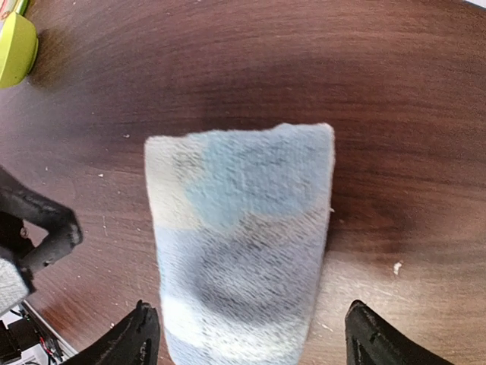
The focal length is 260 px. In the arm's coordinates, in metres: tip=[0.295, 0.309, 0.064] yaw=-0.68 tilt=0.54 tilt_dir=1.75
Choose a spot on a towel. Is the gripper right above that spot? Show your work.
Towel: pixel (238, 198)
Going straight down, the gripper lands at: (255, 313)
Error right in the image ≈ -0.006 m
Error up in the image ≈ 0.048 m
Image right, in the arm's axes = (cos(yaw), sin(yaw)) = (cos(-0.68), sin(-0.68)) = (0.778, -0.629)
Image up, in the arm's axes = (-sin(yaw), cos(yaw)) = (0.629, 0.778)
Move = error right × image right + error up × image up = -0.006 × (0.778, -0.629) + 0.048 × (0.629, 0.778) = (0.026, 0.041) m
Target = tip + move = (0.295, 0.309) + (0.026, 0.041) = (0.321, 0.350) m
Distance to move = √(0.026² + 0.041²) = 0.049 m
Lined up (within 0.02 m)? 0.049 ≥ 0.02, so no
